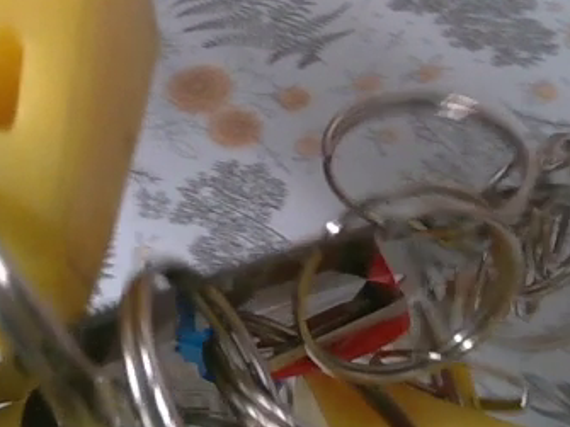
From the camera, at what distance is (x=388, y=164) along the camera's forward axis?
349 mm

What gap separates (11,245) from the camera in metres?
0.04

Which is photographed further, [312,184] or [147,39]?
[312,184]

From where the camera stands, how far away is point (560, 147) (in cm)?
35.1

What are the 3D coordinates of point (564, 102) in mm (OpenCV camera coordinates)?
(149, -60, 371)

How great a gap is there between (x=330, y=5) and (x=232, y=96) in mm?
102

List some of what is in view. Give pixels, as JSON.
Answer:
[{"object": "blue tag", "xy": [193, 344]}, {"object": "keys", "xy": [339, 315]}]

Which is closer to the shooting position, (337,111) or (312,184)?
(312,184)

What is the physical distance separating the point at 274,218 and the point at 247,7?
0.17 m

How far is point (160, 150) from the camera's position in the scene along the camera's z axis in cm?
36.0

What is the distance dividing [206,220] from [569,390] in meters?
0.17

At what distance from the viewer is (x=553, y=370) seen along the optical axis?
0.931 feet

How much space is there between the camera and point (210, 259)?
318 millimetres

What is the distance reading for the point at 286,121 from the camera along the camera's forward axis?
0.37 meters

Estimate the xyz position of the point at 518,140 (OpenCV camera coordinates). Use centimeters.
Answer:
(11.7, -3.8, 34.9)

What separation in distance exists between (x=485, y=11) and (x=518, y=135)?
4.32 inches

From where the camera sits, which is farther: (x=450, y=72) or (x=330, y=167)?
(x=450, y=72)

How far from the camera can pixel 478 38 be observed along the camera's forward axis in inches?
15.98
